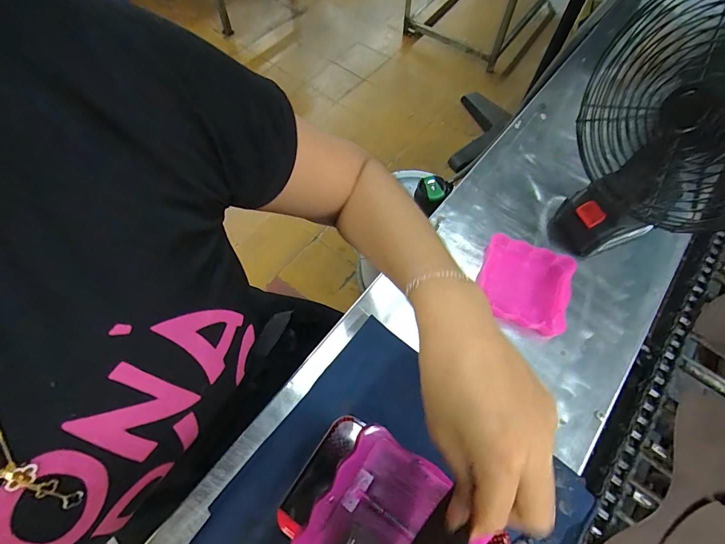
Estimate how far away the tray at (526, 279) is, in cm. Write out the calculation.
Endpoints: (478, 272), (568, 302)
True span ≈ 11.9 cm
Apparent span = √((568 − 478)² + (302 − 272)²) = 95 px
Focal length ≈ 370 px
Distance from the camera = focal length × true span / apparent span = 370 × 11.9 / 95 = 46.3 cm
